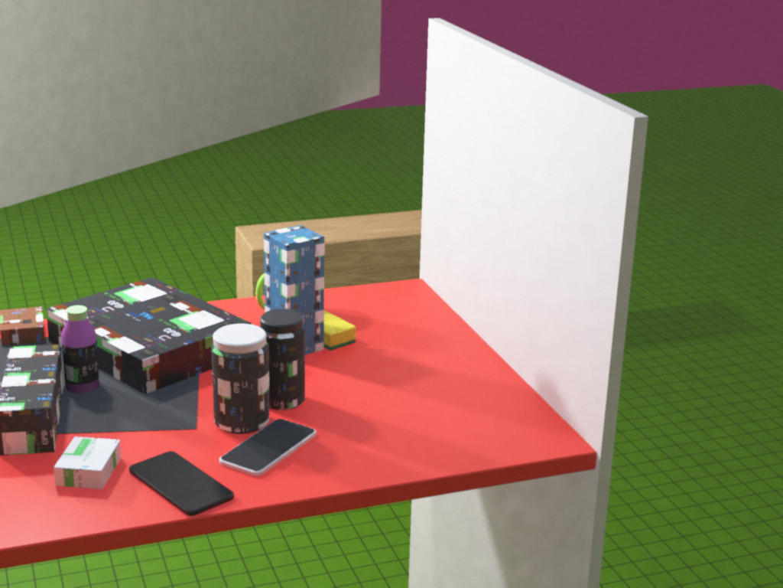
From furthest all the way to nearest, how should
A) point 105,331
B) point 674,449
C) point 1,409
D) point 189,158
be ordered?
1. point 189,158
2. point 674,449
3. point 105,331
4. point 1,409

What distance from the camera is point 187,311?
2074 millimetres

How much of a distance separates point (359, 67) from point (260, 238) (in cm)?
355.0

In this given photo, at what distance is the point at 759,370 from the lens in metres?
3.857

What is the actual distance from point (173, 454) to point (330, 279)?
1.828 metres

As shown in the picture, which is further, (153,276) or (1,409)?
(153,276)

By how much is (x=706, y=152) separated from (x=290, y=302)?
4.519 metres

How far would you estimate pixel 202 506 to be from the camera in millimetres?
1620

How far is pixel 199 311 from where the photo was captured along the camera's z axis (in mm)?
2079

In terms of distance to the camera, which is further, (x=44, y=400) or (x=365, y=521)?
(x=365, y=521)

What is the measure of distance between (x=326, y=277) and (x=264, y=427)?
173.5 centimetres

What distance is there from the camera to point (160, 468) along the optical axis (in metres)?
1.705

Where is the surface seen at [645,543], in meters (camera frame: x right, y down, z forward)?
(0.598, 0.585, 2.958)

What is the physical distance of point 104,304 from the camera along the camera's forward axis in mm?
2095

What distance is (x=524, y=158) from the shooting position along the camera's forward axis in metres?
1.918

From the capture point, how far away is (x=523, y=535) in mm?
2075

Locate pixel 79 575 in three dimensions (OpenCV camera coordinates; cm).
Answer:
(-69.1, 62.2, 278.3)
